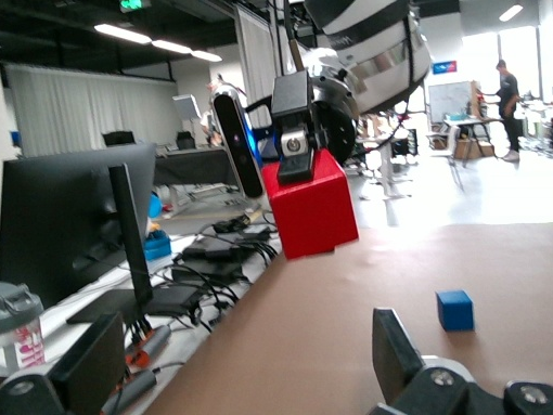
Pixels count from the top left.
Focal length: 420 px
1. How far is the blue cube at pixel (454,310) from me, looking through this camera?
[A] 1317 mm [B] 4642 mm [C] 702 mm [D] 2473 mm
[C] 702 mm
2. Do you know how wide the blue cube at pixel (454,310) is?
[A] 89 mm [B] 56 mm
[B] 56 mm
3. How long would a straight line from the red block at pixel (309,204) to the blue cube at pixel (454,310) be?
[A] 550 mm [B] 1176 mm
[A] 550 mm
